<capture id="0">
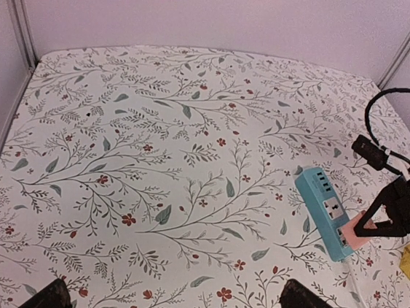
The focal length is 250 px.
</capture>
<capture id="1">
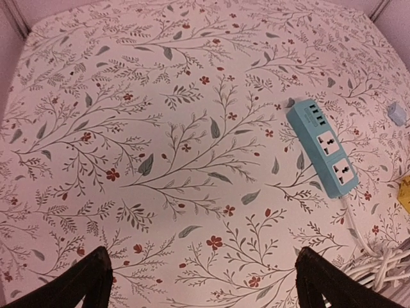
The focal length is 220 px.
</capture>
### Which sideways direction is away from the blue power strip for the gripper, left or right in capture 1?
Left.

